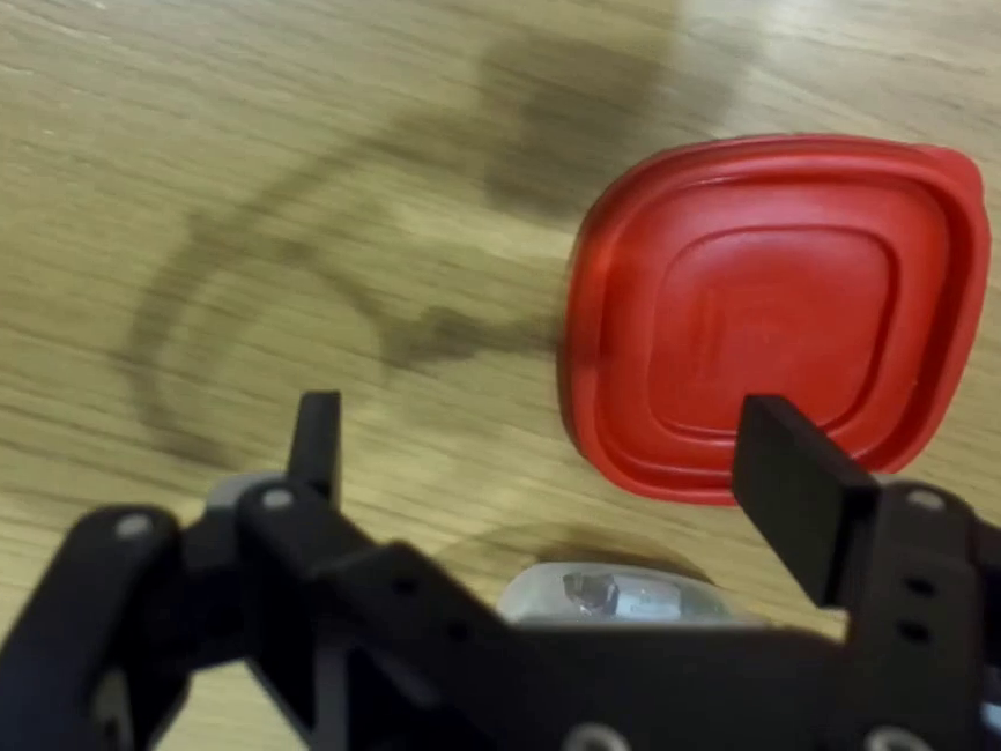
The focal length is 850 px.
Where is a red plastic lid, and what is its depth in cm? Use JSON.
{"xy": [778, 313], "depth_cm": 24.6}
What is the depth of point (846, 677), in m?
0.078
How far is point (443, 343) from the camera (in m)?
0.257
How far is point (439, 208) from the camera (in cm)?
23.9
